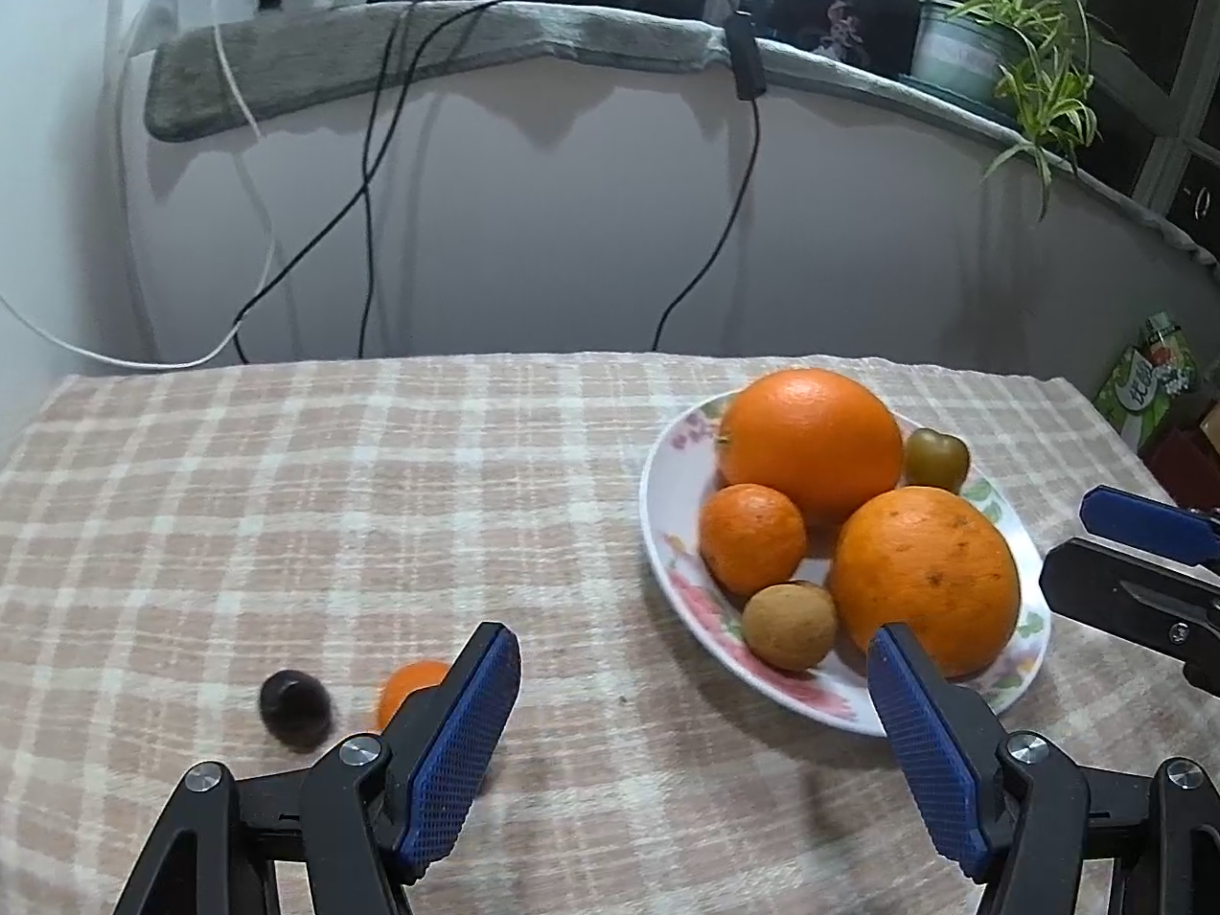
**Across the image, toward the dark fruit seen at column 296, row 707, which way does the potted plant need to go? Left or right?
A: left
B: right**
A

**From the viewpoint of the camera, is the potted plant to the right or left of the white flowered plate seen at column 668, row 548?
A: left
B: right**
B

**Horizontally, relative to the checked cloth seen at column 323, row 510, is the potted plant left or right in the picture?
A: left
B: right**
B

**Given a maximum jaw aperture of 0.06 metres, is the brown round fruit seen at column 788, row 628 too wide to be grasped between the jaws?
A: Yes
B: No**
B

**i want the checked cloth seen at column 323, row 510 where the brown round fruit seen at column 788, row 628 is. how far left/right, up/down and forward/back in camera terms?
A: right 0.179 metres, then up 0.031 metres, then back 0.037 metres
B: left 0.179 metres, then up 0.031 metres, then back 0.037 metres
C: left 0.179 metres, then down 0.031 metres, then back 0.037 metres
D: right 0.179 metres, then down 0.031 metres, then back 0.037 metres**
D

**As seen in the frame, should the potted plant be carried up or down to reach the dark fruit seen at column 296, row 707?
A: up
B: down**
B

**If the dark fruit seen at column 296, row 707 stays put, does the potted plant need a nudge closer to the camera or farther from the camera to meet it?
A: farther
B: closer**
B

